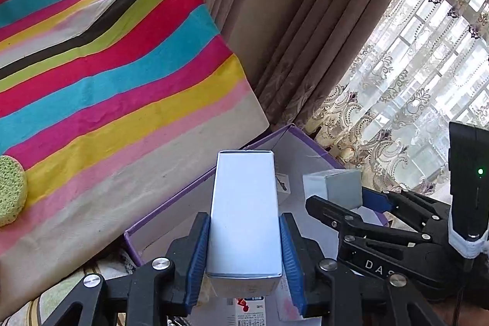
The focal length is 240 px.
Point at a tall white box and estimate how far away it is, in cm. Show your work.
Position in the image: (244, 210)
Edges: (211, 224), (278, 224)
Apparent size = 278 - 211 = 67 px
True size: about 3.3 cm
Distance from the camera = focal length * true size / apparent size = 240 * 3.3 / 67 = 11.8 cm
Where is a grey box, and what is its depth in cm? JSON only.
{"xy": [333, 189], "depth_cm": 18.3}
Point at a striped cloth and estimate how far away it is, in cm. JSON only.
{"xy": [93, 82], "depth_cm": 27.9}
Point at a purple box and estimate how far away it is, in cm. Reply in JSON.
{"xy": [178, 198], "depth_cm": 23.5}
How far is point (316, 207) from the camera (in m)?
0.180
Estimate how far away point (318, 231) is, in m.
0.389
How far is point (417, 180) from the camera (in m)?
0.890
